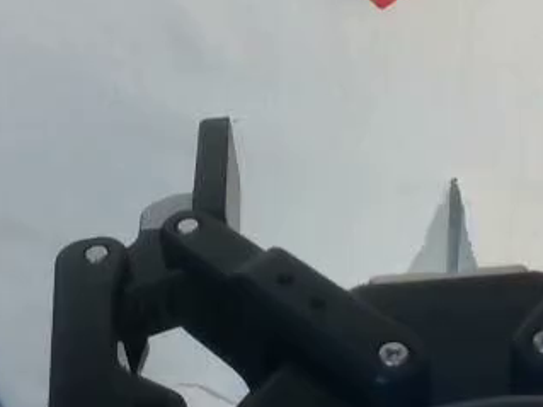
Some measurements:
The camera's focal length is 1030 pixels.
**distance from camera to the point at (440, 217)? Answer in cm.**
72.0 cm

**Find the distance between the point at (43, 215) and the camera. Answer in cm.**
73.8 cm

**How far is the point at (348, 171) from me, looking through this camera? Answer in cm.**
69.7 cm

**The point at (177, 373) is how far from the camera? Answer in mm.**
854 mm

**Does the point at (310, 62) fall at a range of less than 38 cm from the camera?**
No

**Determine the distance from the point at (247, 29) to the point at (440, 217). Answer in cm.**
19.8 cm

